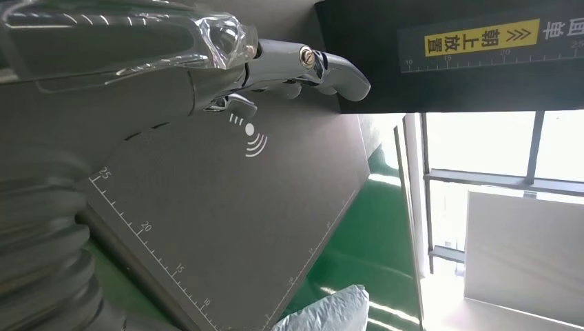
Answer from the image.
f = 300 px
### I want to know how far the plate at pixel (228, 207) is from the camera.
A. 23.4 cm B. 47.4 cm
A.

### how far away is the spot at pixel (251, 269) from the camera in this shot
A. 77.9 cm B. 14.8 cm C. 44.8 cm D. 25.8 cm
D.

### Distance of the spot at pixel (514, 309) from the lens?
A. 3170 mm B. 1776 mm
B.

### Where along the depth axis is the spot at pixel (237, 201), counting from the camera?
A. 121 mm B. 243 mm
B.

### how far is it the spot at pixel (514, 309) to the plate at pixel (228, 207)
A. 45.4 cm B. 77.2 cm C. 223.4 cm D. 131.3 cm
C.

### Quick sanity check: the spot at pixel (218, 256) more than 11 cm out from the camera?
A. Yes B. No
A.

